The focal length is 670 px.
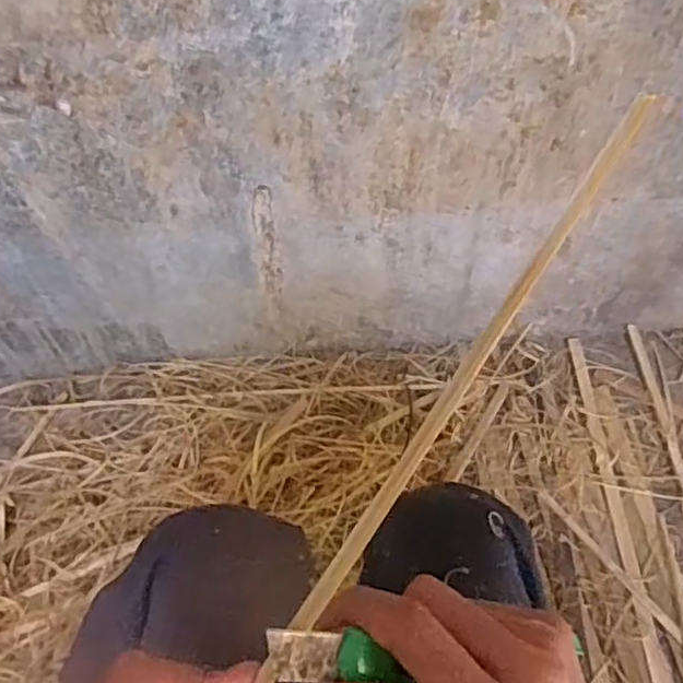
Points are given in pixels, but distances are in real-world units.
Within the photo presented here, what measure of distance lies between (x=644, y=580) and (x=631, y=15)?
701 millimetres

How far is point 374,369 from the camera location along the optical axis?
1.076 metres

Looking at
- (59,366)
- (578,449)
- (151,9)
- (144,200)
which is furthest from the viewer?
(59,366)

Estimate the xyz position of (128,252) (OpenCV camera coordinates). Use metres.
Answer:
(-0.280, -0.119, 0.903)

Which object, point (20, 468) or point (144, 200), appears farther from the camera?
point (20, 468)

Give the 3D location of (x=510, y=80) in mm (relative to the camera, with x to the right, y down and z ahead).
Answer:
(186, -286, 713)

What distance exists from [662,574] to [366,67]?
758mm

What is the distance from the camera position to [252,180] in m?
0.813

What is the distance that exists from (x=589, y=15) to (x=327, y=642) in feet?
2.122

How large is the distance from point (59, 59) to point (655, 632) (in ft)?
3.159

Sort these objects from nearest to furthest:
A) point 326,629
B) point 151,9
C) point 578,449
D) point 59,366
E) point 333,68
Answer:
point 326,629 → point 151,9 → point 333,68 → point 578,449 → point 59,366

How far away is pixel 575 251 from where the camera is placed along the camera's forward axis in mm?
950

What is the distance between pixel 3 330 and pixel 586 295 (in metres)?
0.883

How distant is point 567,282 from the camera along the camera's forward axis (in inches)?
39.96

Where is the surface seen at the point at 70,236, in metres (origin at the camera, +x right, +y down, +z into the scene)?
(-0.344, -0.136, 0.873)

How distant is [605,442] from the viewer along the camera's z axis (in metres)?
1.014

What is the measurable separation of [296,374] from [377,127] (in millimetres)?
449

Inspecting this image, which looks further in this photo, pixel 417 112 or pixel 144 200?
pixel 144 200

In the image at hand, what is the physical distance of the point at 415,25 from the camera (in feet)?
2.155

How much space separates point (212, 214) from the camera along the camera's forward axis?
0.856m

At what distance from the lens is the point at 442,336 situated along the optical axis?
43.64 inches

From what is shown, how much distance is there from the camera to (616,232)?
3.037 feet

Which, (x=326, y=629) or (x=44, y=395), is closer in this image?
(x=326, y=629)
